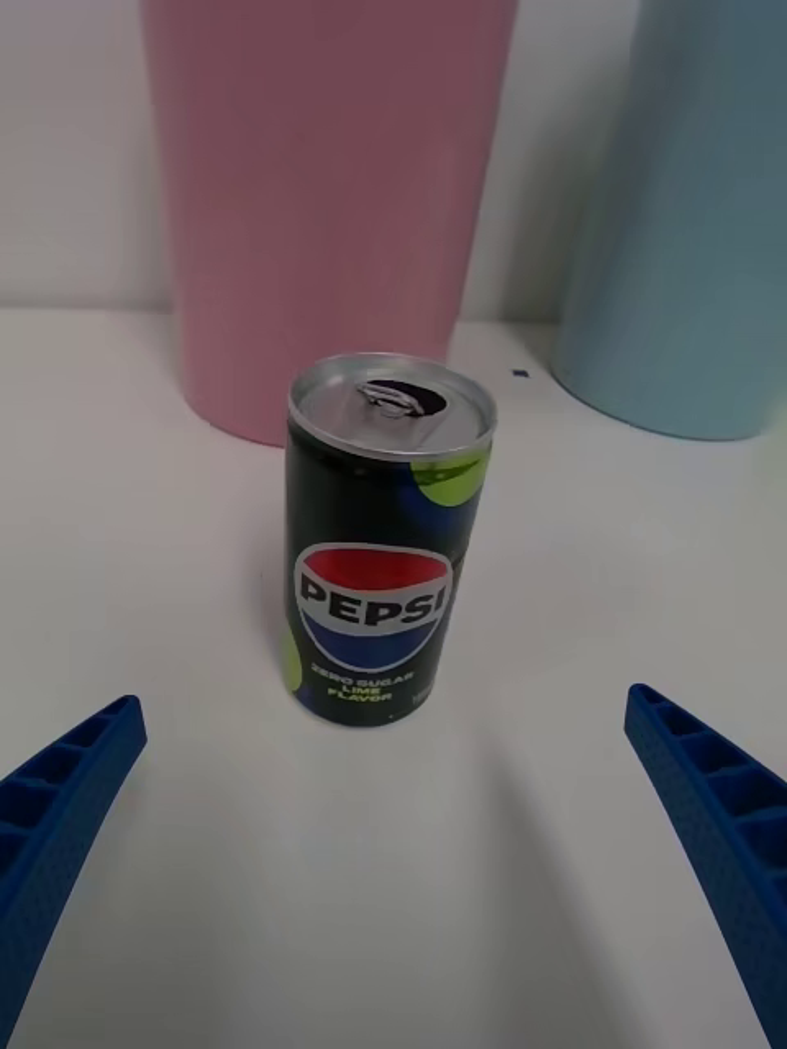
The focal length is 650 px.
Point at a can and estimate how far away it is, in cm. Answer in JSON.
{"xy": [389, 541], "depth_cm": 15.3}
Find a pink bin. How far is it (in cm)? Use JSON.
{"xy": [320, 199], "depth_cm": 25.2}
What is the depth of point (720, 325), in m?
0.341
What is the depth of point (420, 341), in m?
0.311
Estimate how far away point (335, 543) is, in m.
0.157
